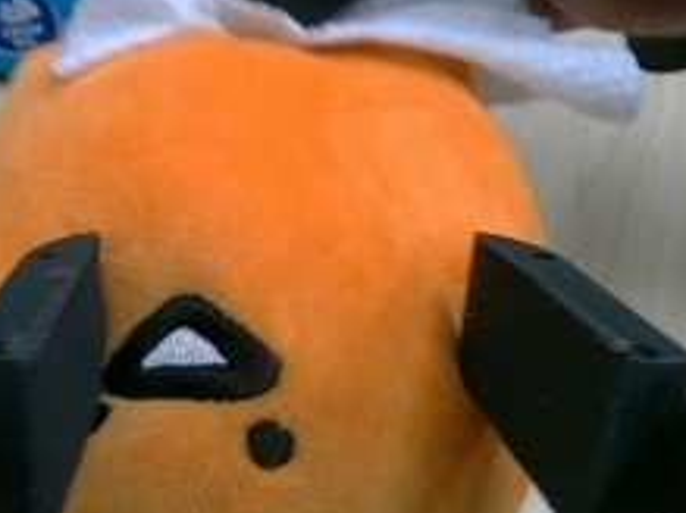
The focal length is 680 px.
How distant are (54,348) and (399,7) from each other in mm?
106

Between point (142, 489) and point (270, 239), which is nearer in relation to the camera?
point (142, 489)

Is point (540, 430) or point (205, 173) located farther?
point (205, 173)

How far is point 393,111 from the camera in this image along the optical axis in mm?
126

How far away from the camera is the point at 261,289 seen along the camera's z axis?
10.2 cm

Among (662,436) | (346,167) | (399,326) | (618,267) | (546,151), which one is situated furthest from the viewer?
(546,151)

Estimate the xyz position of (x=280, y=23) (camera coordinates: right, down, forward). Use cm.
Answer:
(-1.2, -4.5, 13.0)

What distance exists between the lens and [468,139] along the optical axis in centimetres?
12.5

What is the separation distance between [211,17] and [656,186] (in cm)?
22.1

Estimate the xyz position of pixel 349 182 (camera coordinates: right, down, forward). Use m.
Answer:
(0.001, -0.012, 0.116)

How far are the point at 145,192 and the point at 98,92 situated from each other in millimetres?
22

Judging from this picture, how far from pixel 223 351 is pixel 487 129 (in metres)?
0.075

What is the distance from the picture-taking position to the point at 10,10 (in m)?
0.265

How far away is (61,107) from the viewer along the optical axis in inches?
4.43

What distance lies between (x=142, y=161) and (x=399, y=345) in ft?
0.164

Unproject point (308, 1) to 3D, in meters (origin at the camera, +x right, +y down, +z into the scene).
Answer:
(-0.007, -0.050, 0.132)

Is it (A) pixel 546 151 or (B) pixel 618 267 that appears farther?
(A) pixel 546 151

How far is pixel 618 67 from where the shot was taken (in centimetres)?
15.0

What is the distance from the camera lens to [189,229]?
0.347 feet

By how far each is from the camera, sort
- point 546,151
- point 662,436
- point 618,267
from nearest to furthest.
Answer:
point 662,436
point 618,267
point 546,151

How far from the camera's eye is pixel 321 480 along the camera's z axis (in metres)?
0.101

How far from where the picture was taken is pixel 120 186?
0.349 feet

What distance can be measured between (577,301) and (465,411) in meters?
0.026
